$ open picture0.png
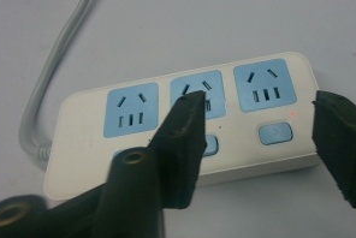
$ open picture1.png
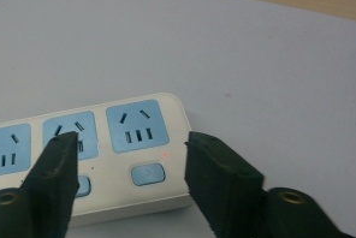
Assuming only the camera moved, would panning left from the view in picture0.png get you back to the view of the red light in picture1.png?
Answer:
no
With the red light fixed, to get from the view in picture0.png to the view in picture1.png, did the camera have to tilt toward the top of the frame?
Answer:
yes
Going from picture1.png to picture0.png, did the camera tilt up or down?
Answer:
down
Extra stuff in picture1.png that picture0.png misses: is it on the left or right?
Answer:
right
